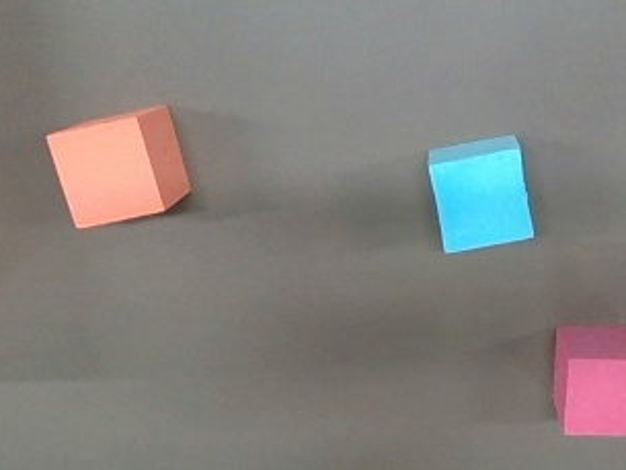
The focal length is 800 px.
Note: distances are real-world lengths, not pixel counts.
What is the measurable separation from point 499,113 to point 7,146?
347 mm

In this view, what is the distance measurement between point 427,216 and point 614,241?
0.14 m

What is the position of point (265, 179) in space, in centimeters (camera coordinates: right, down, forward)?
(-3.2, -3.9, 57.9)

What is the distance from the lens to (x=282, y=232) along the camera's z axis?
23.18 inches

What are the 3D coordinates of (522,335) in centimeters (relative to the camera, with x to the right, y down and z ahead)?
(15.7, 7.6, 58.3)

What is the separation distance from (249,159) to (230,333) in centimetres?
13.5

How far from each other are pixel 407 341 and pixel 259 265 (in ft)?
0.41

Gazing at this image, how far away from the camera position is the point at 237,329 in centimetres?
61.6

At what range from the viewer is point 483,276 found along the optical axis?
1.884 feet

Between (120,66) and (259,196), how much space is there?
5.02 inches

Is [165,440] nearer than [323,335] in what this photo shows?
No

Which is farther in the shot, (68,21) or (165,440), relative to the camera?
(165,440)

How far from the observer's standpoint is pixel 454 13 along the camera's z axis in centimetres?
52.6

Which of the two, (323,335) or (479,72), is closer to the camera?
(479,72)

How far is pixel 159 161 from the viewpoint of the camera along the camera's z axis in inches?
21.27

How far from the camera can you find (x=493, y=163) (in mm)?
487

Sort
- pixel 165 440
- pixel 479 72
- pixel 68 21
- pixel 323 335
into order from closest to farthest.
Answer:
pixel 479 72 → pixel 68 21 → pixel 323 335 → pixel 165 440

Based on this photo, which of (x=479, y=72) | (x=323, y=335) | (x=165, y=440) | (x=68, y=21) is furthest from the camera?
(x=165, y=440)

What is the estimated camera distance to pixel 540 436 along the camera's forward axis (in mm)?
604

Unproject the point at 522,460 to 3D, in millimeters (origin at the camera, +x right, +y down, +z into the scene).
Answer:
(165, 180, 612)

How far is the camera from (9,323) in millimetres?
642

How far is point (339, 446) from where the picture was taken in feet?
2.07

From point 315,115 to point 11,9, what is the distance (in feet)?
0.70
